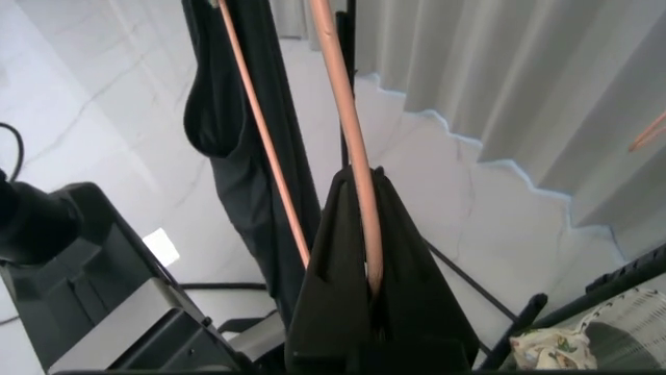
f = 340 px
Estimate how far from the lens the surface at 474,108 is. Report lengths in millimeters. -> 1341
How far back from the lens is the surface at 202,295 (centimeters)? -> 113.8
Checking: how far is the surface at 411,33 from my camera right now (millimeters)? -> 1375
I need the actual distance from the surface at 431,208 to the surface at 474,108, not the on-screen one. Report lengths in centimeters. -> 44.4
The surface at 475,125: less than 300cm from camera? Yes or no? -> Yes
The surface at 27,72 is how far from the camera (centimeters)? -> 194.4
